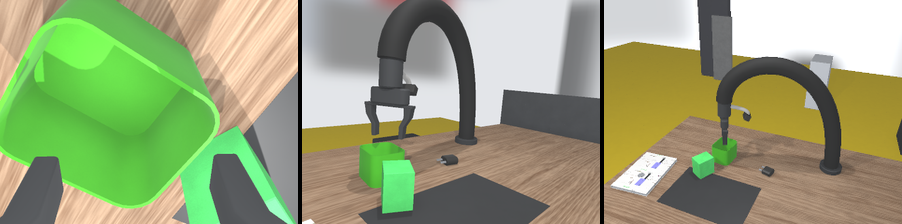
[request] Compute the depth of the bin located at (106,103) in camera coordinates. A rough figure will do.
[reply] 22 cm.
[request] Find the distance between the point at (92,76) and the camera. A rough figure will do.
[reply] 21 cm.
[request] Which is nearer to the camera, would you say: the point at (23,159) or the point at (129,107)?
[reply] The point at (23,159).
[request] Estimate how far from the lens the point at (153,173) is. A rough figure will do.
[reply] 19 cm.
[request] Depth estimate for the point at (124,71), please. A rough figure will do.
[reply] 21 cm.
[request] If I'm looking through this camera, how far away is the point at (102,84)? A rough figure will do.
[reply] 21 cm.
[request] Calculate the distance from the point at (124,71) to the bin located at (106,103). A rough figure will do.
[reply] 3 cm.
